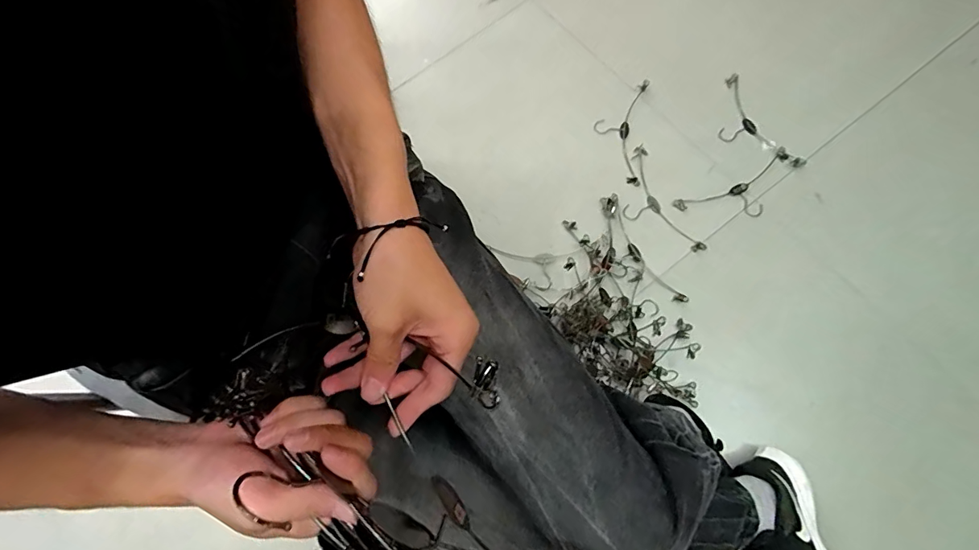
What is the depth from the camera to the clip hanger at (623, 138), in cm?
106.5
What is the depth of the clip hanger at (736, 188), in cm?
99.8
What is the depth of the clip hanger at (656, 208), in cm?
101.2
